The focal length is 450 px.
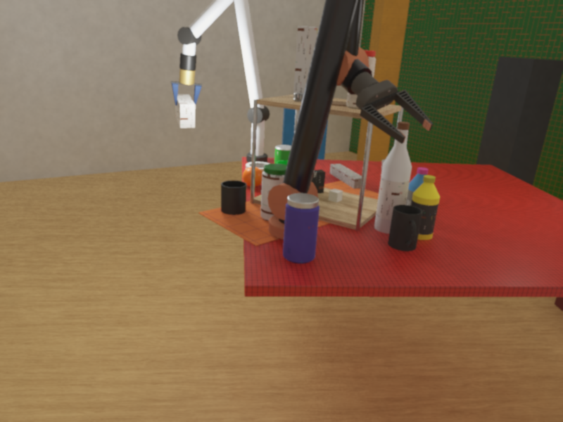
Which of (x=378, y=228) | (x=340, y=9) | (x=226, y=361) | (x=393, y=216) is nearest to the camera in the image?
(x=340, y=9)

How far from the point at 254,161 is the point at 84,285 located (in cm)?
151.9

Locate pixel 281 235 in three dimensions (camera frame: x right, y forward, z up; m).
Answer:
(-0.001, 1.154, -0.064)

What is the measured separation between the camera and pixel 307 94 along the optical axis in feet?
3.381

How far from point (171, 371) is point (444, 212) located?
1227 mm

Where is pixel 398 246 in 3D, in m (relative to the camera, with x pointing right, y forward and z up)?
(0.298, 1.141, -0.090)

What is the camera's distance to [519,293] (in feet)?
3.296

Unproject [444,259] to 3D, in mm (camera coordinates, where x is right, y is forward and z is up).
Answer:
(403, 1110, -119)

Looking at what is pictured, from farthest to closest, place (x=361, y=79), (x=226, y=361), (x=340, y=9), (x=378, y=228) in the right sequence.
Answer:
(x=226, y=361)
(x=378, y=228)
(x=361, y=79)
(x=340, y=9)

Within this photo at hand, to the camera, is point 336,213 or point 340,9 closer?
point 340,9

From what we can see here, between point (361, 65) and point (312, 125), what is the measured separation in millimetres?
173

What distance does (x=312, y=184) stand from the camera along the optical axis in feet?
3.867

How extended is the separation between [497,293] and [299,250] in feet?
1.477

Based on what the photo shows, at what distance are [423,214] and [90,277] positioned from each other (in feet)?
6.427

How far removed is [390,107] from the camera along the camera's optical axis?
1288 millimetres

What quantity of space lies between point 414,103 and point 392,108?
311 mm

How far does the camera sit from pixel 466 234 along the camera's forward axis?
49.97 inches

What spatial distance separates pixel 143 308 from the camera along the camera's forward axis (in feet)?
7.308

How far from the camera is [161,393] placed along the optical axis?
170.5 centimetres

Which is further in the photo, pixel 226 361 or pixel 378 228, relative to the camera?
pixel 226 361

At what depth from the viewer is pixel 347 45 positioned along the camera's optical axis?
99.3cm

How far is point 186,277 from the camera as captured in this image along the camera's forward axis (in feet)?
8.326

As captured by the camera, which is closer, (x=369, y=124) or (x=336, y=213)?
(x=369, y=124)
